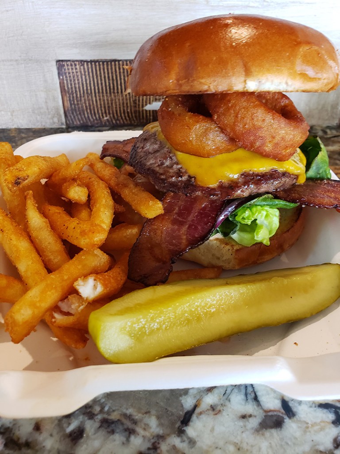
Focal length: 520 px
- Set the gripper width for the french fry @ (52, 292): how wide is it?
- The estimated width of the french fry @ (52, 292) is 1.3 centimetres.
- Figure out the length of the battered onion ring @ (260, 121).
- At its longest, the battered onion ring @ (260, 121) measures roughly 5.8 centimetres.
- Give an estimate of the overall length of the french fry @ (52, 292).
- The maximum extent of the french fry @ (52, 292) is roughly 6.0 centimetres.
